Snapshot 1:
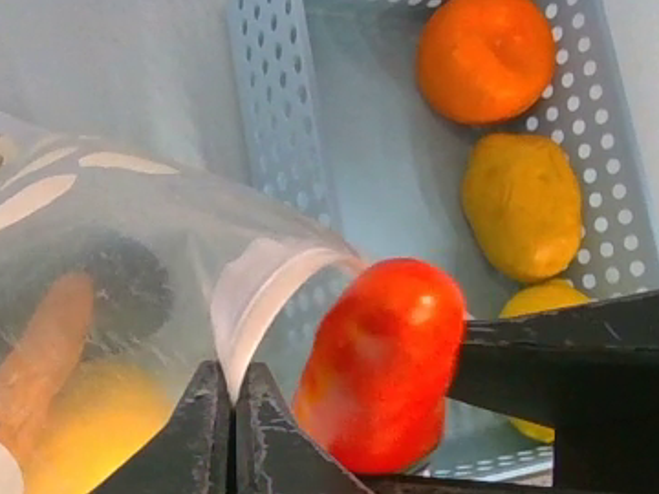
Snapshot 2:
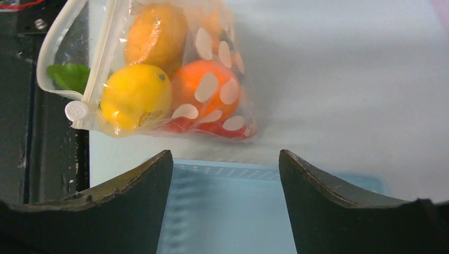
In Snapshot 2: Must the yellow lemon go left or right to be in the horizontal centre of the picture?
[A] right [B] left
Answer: A
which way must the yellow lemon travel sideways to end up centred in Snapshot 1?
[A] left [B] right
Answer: A
